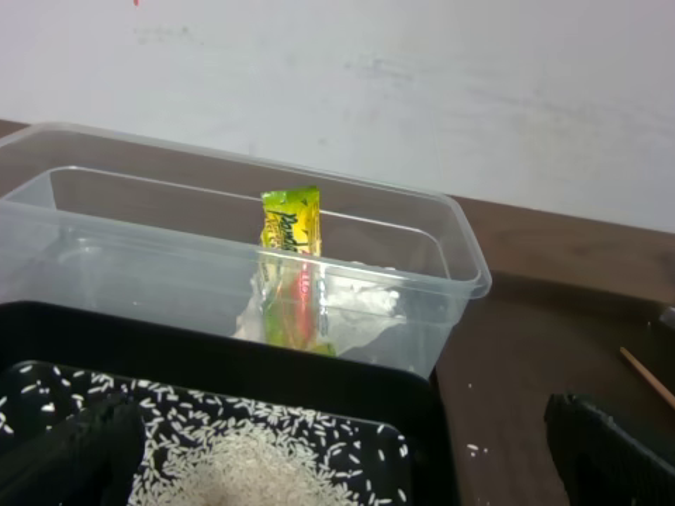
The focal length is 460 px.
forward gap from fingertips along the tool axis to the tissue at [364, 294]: 15 centimeters.
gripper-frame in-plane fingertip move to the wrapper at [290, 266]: Left: 3 centimeters, down: 4 centimeters.
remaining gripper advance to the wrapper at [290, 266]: 15 centimeters.
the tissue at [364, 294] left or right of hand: Right.
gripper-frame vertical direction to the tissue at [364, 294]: Down.
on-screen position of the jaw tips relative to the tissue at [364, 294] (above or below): Below.
